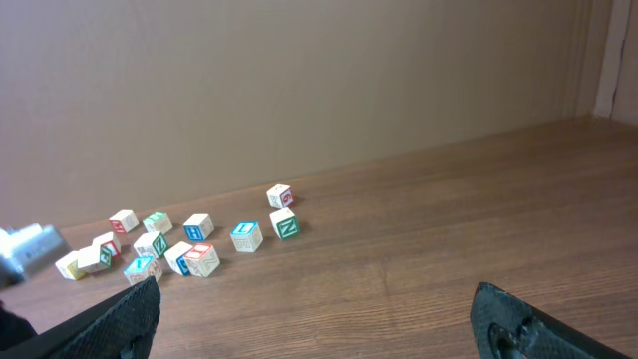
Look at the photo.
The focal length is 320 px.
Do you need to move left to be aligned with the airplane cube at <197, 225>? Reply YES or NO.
YES
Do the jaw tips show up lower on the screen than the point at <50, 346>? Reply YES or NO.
NO
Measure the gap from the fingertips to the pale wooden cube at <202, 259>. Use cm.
35.4 cm
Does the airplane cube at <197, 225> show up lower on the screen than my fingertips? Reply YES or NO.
NO
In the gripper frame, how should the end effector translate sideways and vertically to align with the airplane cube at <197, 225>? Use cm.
left: 18.1 cm, down: 19.6 cm
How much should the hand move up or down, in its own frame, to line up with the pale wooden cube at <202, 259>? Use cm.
down: 19.4 cm
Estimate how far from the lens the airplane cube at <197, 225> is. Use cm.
48.8 cm
